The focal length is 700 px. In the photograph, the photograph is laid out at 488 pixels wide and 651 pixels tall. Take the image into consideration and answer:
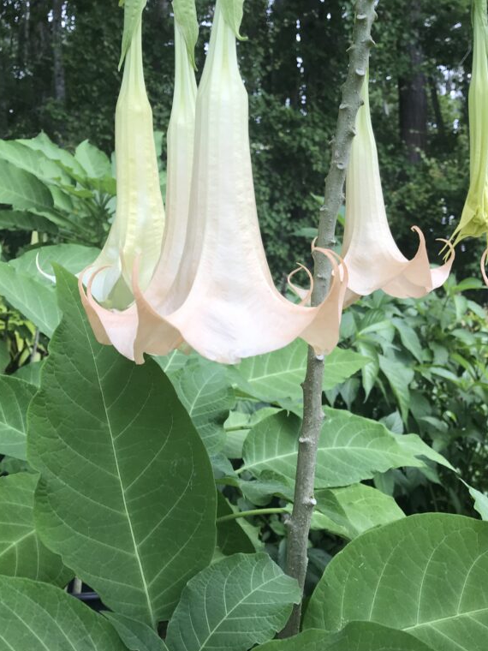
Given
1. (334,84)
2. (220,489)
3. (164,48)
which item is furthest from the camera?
(334,84)

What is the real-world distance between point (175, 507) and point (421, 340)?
4.08ft

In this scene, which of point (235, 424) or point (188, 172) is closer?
point (188, 172)

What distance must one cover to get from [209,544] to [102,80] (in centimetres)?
607

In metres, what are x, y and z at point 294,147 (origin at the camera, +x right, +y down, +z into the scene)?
(0.46, -1.59, 6.22)

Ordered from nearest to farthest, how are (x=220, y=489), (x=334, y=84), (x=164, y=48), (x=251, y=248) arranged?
(x=251, y=248) < (x=220, y=489) < (x=164, y=48) < (x=334, y=84)

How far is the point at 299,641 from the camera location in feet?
1.11

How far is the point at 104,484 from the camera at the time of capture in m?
0.37

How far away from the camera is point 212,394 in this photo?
513mm

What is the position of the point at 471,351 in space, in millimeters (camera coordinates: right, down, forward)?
(554, 63, 1702)

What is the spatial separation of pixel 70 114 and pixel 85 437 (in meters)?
5.97

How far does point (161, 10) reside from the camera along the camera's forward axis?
5531 mm

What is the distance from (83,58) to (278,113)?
5.74ft

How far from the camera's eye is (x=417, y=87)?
7199 mm

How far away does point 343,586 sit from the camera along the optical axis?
393mm

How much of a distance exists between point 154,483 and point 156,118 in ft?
17.8

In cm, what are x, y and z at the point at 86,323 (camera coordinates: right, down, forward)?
(-8, 0, 37)

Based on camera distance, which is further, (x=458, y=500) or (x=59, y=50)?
(x=59, y=50)

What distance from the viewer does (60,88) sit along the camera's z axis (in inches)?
235

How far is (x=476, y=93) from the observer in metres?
0.43

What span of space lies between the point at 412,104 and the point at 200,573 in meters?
7.49

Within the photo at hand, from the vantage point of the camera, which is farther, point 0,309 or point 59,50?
point 59,50

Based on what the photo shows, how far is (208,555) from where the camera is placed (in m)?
0.39
